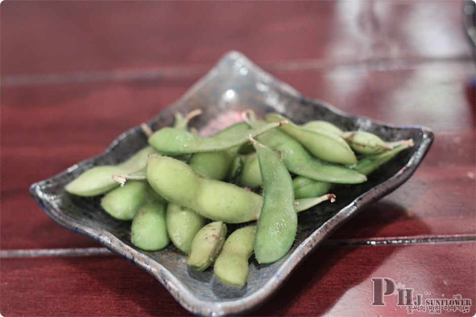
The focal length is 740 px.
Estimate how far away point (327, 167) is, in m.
0.305
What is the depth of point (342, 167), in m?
0.306
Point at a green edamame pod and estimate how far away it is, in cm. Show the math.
Position in the image: (200, 143)
Edges: (150, 144), (284, 123)
Span in pixels = √((284 - 150)² + (144 - 123)²) = 136 px
Real span ≈ 5.6 cm
Depth = focal length × real span / span in pixels = 740 × 5.6 / 136 = 30.5 cm
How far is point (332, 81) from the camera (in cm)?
44.7
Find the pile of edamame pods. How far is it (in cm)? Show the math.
Position in the image: (232, 186)
Edges: (68, 191), (412, 145)
Span in pixels = √((412 - 68)² + (191 - 145)²) = 347 px
Real span ≈ 13.9 cm
Depth = focal length × real span / span in pixels = 740 × 13.9 / 347 = 29.6 cm
